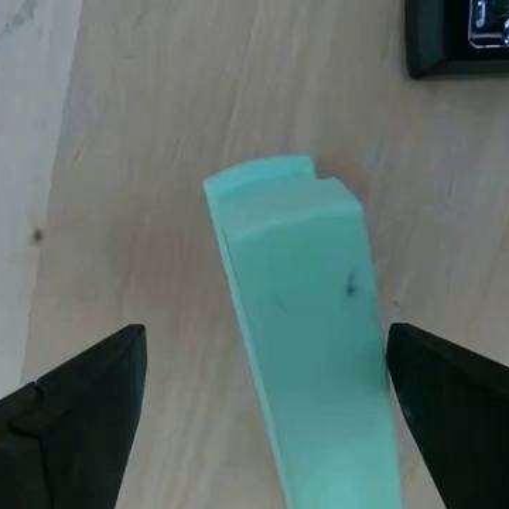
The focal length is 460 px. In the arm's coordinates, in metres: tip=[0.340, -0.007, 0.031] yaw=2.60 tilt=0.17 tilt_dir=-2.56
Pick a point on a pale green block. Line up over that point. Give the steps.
Pale green block: pixel (290, 226)
Going straight down, the gripper lands at: (265, 339)
Error right in the picture ~ 0.002 m
Error up in the picture ~ 0.029 m
Picture right, in the arm's axes = (cos(yaw), sin(yaw)) = (cos(2.60), sin(2.60)) = (-0.857, 0.516)
Picture up, in the arm's axes = (-sin(yaw), cos(yaw)) = (-0.516, -0.857)
Move = error right * picture right + error up * picture up = 0.002 * (-0.857, 0.516) + 0.029 * (-0.516, -0.857) = (-0.017, -0.024) m
New position = tip + move = (0.340, -0.007) + (-0.017, -0.024) = (0.323, -0.031) m
Distance to move = sqrt((-0.017)**2 + (-0.024)**2) = 0.029 m
Lined up to begin with (within 0.02 m)? 0.029 >= 0.02, so no
